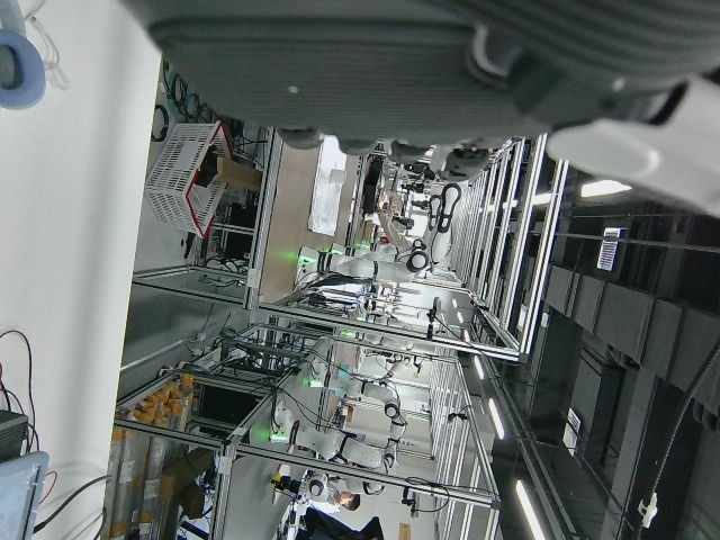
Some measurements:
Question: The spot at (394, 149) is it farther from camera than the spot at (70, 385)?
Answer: no

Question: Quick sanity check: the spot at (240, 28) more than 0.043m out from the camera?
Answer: yes

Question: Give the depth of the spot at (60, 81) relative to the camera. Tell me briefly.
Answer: I'd say 0.873m.

